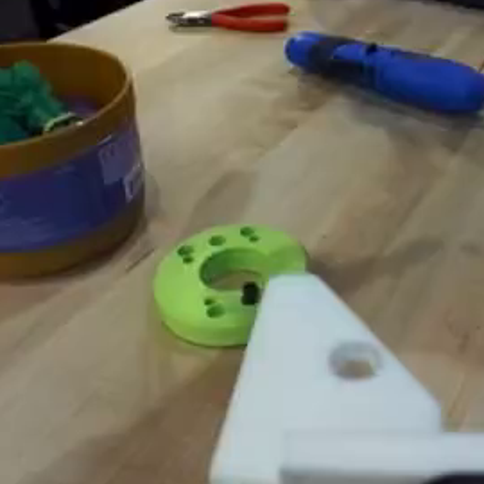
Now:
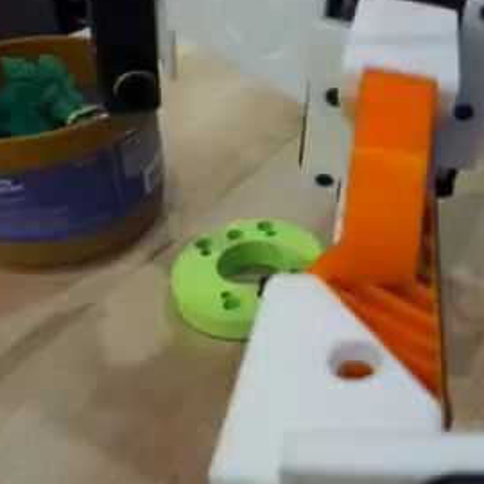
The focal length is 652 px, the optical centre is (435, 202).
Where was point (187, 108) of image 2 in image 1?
[166, 115]
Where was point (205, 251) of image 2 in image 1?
[187, 258]
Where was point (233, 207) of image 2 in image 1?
[215, 213]
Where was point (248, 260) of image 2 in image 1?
[231, 267]
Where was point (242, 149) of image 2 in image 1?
[224, 154]
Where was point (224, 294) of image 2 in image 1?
[208, 302]
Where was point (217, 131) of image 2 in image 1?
[199, 136]
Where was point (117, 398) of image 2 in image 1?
[100, 410]
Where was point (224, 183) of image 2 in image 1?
[207, 189]
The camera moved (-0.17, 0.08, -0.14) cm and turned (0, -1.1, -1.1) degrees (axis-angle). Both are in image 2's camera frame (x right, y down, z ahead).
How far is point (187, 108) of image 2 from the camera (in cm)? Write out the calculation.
Match in image 1: (166, 115)
Lens distortion: small
With the camera's turn undone = (166, 115) rotated by (0, 1.1, 1.1) degrees = (182, 111)
Shift in x = 182 - 187 = -5 px, too small to triangulate
Estimated depth ≈ 57.4 cm
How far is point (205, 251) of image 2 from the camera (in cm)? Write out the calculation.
Match in image 1: (187, 258)
Lens distortion: small
With the camera's turn undone = (187, 258) rotated by (0, 1.1, 1.1) degrees = (200, 253)
Shift in x = 200 - 205 = -5 px, too small to triangulate
Estimated depth ≈ 40.0 cm
